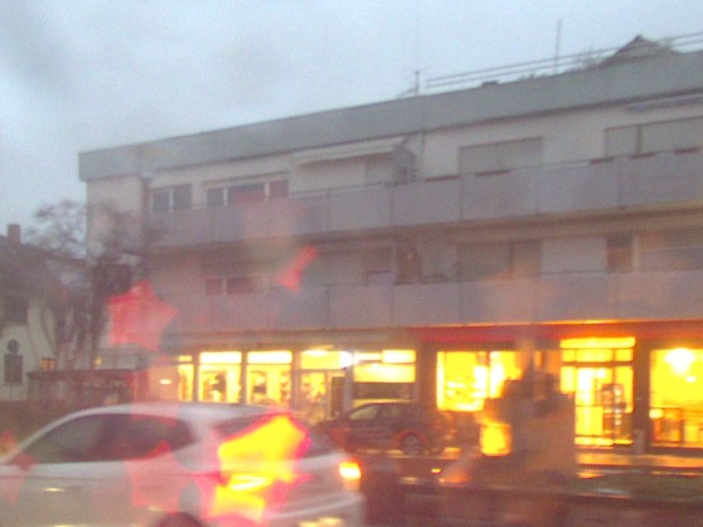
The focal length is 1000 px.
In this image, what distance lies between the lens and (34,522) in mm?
7900

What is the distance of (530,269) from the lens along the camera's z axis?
28.8 m

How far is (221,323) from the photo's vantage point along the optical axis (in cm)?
3164

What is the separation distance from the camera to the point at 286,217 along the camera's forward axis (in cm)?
3080

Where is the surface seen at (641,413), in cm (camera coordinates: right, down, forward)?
(750, 386, 2700)

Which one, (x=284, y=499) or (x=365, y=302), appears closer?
(x=284, y=499)

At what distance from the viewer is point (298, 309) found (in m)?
30.3

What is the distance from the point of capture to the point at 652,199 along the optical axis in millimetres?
26032

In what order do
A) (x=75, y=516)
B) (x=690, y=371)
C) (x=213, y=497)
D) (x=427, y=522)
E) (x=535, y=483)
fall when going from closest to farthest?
(x=213, y=497) → (x=75, y=516) → (x=427, y=522) → (x=535, y=483) → (x=690, y=371)

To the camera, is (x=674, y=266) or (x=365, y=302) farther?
(x=365, y=302)

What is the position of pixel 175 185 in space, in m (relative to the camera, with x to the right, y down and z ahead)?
(-6.16, -2.64, 34.79)

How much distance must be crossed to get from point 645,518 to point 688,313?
55.6 ft

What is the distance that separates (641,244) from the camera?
27.5m

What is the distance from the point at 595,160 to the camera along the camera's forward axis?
26.8 metres

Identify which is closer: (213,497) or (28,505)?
(213,497)

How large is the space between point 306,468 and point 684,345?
21.2 m

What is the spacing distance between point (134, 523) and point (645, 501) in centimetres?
476

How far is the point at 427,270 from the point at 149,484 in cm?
2322

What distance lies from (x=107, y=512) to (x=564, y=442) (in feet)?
21.2

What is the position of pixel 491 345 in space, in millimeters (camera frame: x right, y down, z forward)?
(3925, 2289, 29004)

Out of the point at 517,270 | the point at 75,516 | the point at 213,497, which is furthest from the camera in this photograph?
the point at 517,270

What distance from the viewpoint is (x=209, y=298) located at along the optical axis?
32006 millimetres

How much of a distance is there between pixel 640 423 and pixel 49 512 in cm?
2170
